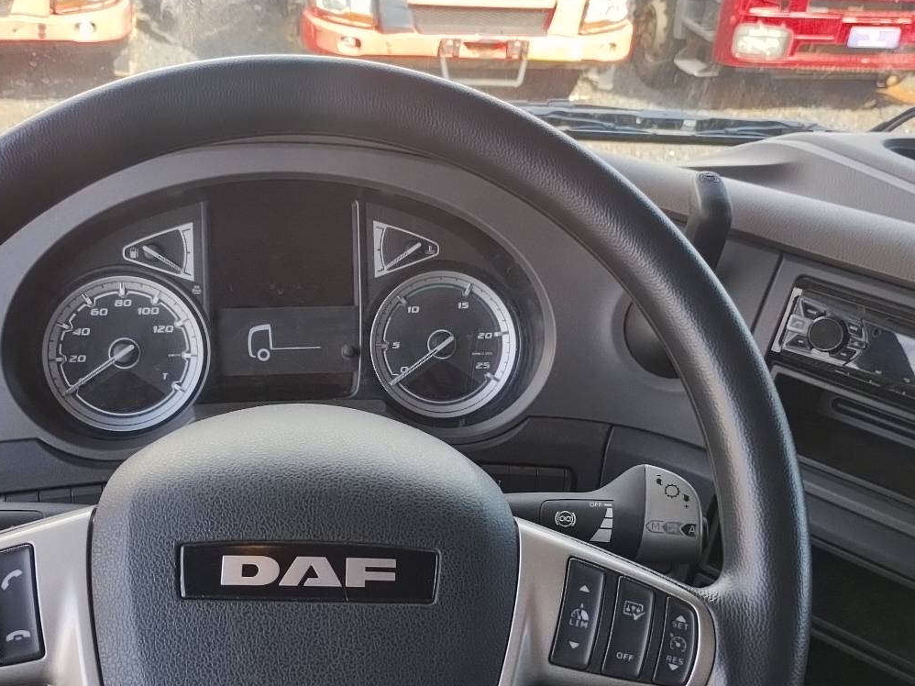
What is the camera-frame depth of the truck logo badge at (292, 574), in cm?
45.2
